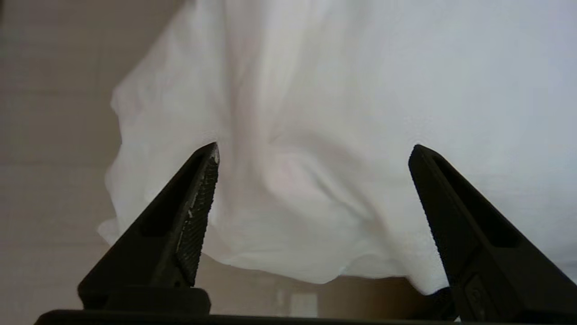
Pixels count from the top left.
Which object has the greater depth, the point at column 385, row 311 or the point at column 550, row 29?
The point at column 385, row 311 is the farther one.

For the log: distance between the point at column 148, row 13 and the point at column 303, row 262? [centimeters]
Best guess: 83.5 centimetres.

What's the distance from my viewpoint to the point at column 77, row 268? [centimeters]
I'd say 70.1 centimetres.

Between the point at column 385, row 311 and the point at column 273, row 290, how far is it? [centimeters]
29.4 centimetres

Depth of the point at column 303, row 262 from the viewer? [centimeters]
Depth: 32.3 centimetres.

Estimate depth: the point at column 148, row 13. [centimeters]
Roughly 81.5 centimetres from the viewpoint.

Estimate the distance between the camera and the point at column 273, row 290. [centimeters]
Somewhere near 73.4 centimetres.

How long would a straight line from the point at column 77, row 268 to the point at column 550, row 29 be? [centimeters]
Estimated: 94.2 centimetres.

